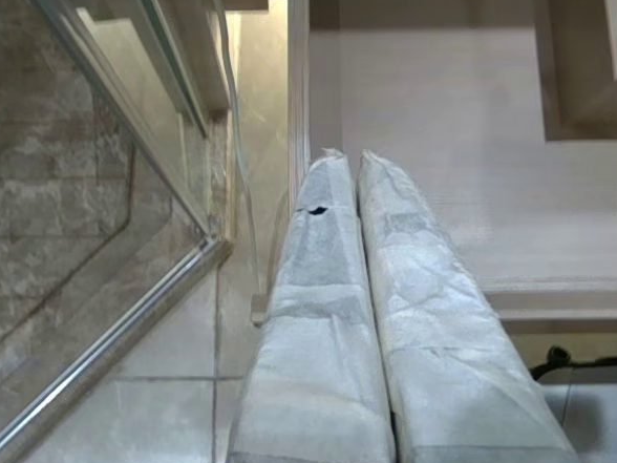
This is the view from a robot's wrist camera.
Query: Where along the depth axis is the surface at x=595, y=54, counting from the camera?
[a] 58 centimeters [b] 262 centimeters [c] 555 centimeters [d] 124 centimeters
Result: [a]
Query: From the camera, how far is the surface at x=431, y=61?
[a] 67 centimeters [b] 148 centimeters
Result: [a]
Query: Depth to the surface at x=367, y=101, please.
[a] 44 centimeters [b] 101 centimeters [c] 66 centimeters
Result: [c]
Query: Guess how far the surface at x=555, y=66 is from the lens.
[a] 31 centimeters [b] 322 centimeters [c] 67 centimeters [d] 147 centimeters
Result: [c]
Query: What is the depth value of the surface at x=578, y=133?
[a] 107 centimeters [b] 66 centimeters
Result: [b]
